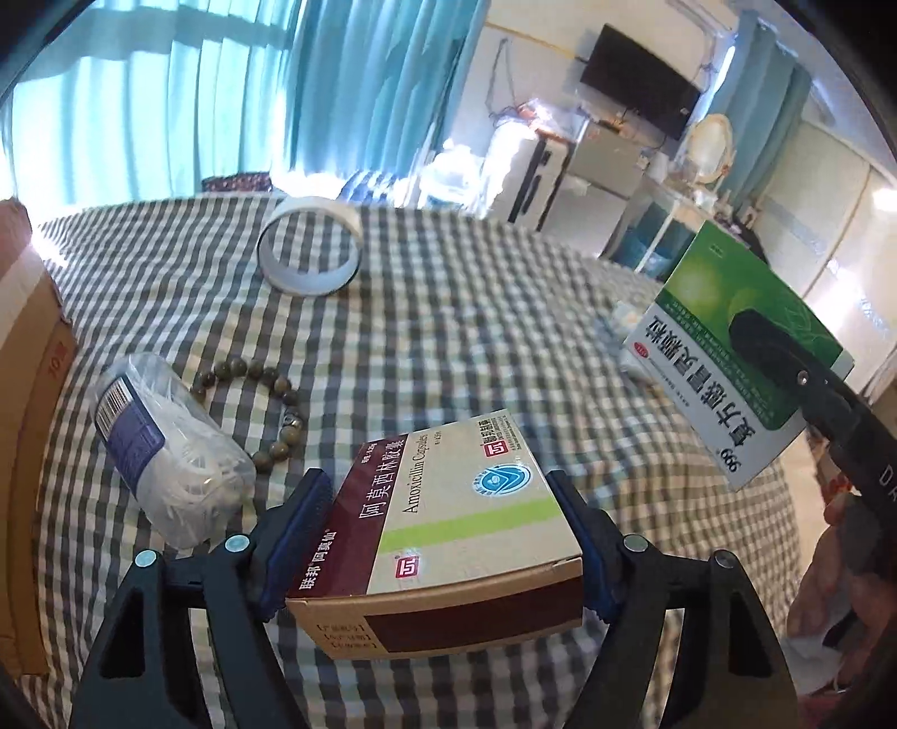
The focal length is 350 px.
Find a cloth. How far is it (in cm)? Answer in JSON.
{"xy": [459, 317], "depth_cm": 27.1}
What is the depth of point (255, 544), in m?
0.071
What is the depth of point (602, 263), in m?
0.391
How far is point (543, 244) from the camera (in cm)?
36.0
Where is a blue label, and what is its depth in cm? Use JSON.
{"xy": [503, 479], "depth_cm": 10.6}
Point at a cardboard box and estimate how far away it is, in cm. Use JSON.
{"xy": [447, 545], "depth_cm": 8.0}
